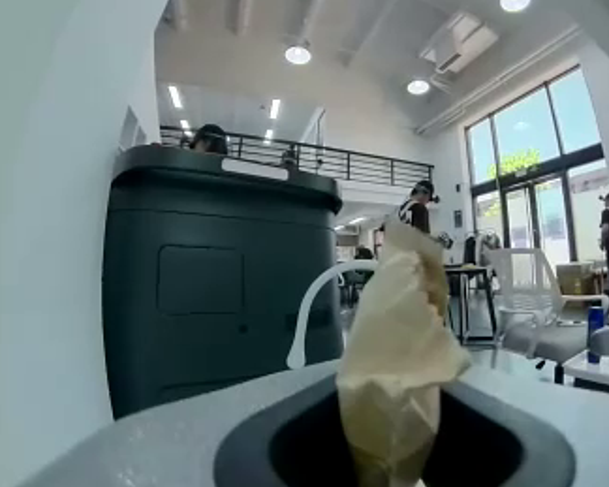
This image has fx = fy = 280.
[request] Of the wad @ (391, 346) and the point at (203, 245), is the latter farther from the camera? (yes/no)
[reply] yes
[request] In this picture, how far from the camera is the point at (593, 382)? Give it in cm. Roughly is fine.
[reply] 52
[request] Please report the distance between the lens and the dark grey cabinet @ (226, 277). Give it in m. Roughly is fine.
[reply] 0.56
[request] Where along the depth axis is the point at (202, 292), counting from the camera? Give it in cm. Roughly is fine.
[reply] 54
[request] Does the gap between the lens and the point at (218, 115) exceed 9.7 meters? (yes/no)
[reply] no
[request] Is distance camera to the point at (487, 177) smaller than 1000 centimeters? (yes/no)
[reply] yes
